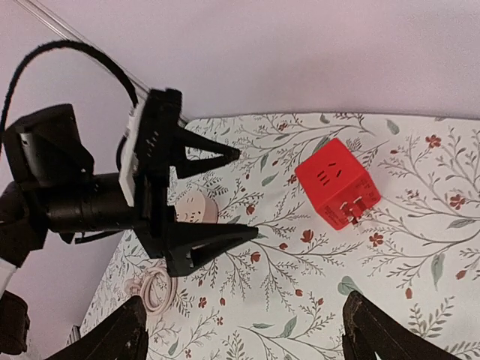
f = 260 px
The fingertips would come level with the red plug cube after a forward move of 12.8 cm.
Laterally, the red plug cube lies away from the gripper tips by 8.6 cm to the right.
